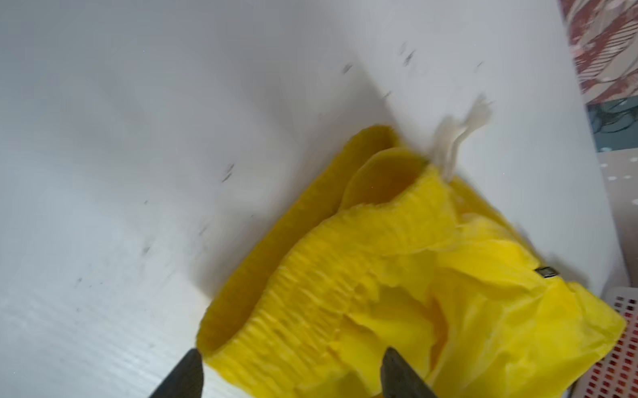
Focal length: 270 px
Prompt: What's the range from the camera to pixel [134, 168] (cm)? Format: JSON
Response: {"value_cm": 13}

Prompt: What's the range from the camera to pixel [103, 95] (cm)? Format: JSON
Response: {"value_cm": 12}

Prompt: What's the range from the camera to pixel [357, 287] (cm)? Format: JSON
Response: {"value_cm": 18}

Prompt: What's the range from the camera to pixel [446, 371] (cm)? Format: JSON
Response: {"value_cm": 26}

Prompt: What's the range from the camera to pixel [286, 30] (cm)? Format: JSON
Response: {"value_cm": 17}

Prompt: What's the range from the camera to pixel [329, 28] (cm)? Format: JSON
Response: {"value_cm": 18}

